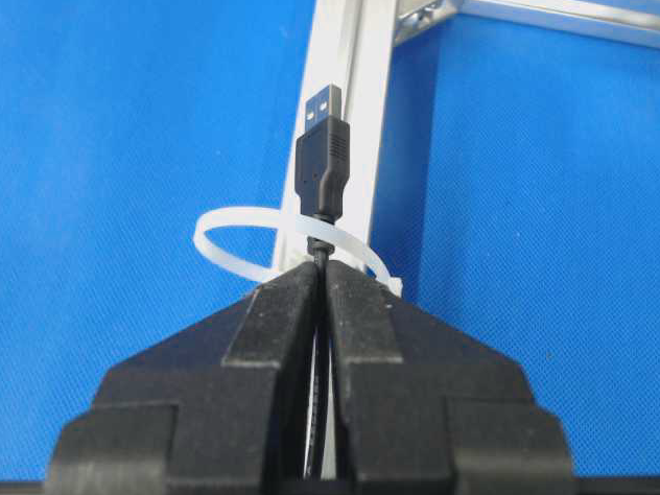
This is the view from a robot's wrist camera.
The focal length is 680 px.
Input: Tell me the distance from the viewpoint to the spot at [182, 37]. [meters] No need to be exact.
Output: Depth: 0.27 m.
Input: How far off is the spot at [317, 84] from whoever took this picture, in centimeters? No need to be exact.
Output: Approximately 24 cm.
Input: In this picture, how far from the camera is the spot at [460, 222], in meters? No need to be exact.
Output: 0.25 m.
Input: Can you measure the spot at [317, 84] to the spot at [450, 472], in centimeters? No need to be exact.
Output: About 19 cm, straight-line.
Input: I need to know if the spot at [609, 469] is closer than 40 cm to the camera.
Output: yes
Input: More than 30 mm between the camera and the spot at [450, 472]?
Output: yes
